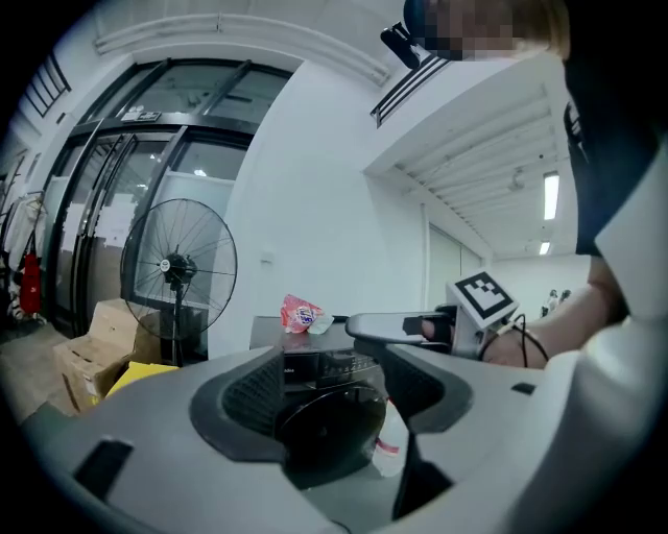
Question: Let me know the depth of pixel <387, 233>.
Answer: 1.74m.

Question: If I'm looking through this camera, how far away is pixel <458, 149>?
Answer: 1.24m.

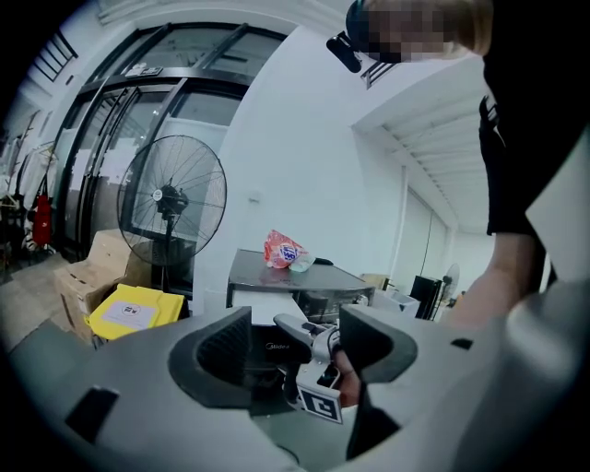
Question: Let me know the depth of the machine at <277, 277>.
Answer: 0.46m.

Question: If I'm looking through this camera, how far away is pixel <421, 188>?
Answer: 2.06m.

